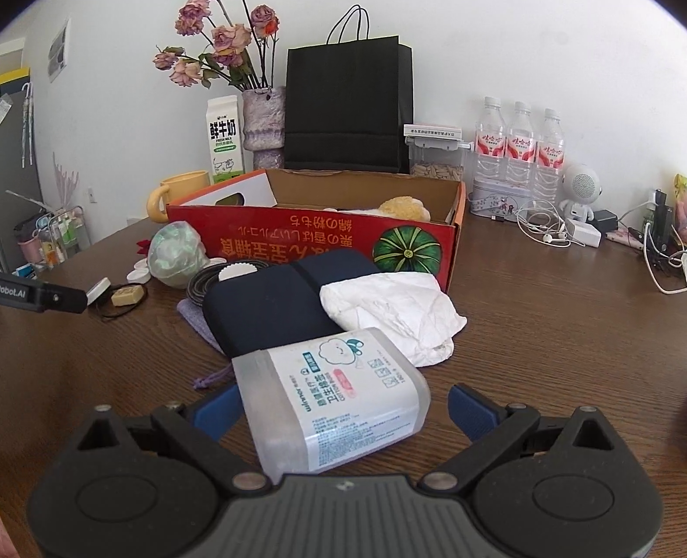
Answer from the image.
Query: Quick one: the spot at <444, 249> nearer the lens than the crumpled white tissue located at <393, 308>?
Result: No.
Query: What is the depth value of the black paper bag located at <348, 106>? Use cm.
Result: The depth is 57 cm.
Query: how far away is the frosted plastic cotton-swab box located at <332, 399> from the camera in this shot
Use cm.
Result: 13 cm or so.
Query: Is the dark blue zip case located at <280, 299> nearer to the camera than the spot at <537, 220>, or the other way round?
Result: The nearer one is the dark blue zip case located at <280, 299>.
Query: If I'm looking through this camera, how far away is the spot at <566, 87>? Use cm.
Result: Approximately 46 cm.
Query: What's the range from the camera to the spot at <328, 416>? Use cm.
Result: That's 12 cm.
